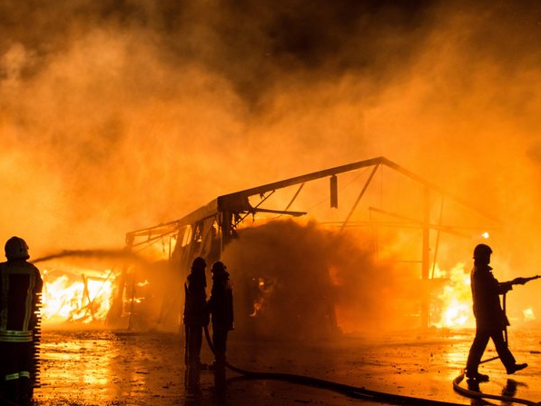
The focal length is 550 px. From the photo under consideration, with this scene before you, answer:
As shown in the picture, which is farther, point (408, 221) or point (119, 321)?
point (119, 321)

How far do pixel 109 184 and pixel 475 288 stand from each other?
3278 cm

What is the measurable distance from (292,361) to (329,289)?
8880 mm

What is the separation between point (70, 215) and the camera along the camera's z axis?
37143mm

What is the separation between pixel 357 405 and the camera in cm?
632

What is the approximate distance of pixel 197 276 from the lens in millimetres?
8742

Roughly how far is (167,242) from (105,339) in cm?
1334

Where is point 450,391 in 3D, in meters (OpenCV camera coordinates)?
(2.27, 2.38, 7.17)

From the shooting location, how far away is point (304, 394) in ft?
23.3

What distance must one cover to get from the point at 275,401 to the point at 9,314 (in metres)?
3.12

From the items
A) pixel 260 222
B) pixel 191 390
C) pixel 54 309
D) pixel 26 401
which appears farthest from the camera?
pixel 54 309

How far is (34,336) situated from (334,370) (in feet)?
17.8

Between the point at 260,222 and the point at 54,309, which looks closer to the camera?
the point at 260,222

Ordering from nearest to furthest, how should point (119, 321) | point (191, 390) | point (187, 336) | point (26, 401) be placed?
1. point (26, 401)
2. point (191, 390)
3. point (187, 336)
4. point (119, 321)

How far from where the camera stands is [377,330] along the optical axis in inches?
876

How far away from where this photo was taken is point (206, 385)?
779cm

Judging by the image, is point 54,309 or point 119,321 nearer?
point 119,321

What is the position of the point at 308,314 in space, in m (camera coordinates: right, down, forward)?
(1.29, 3.84, 19.31)

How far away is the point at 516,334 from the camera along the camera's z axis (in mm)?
21203

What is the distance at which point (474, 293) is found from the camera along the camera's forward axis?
833cm

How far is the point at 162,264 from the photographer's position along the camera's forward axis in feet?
83.2

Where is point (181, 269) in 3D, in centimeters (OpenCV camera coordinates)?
(-355, 265, 2218)

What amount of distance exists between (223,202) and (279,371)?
9.41 meters
